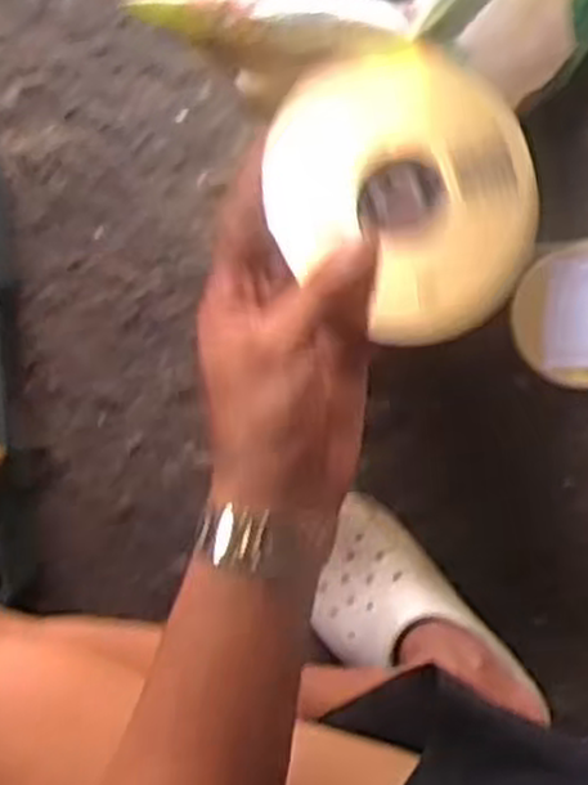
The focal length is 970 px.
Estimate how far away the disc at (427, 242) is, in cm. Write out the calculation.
Edge pixels: (412, 44), (412, 345)
Physical span ≈ 13.0 cm
Apparent span = 345 - 44 = 301 px
Depth = focal length · physical span / apparent span = 970 · 13.0 / 301 = 41.9 cm
